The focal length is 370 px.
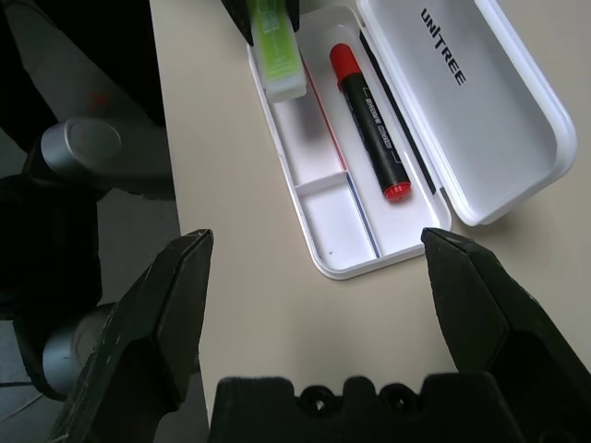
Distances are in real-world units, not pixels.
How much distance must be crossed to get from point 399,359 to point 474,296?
0.437ft

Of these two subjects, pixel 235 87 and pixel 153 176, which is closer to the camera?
pixel 235 87

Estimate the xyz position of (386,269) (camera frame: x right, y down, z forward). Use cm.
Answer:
(6.0, 3.0, 22.6)

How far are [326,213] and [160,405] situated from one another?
17.0 cm

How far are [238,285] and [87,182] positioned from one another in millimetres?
289

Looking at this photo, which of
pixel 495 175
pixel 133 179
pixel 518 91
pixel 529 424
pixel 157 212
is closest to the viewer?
pixel 529 424

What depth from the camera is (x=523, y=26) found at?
0.26 m

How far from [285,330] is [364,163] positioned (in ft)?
0.39

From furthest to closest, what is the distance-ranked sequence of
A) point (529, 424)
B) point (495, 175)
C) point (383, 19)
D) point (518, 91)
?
point (383, 19) > point (495, 175) > point (518, 91) > point (529, 424)

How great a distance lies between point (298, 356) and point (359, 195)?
0.354ft

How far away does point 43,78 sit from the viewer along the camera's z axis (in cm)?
130.1

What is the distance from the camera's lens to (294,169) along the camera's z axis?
0.25 m

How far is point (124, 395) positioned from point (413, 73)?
0.778 feet

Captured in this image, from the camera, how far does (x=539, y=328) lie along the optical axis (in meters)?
0.07

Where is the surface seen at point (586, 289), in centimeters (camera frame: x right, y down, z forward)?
(16.9, 3.9, 20.4)

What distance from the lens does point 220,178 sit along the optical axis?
0.26 meters

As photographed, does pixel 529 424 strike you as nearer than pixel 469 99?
Yes

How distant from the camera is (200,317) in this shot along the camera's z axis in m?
0.11

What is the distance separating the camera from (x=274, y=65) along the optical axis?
0.21 meters

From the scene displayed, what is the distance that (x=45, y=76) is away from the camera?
4.283ft

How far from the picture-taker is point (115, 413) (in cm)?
6.6

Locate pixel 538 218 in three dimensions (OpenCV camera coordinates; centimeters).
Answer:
(15.5, -0.2, 22.4)

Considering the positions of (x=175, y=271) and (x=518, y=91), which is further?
(x=518, y=91)
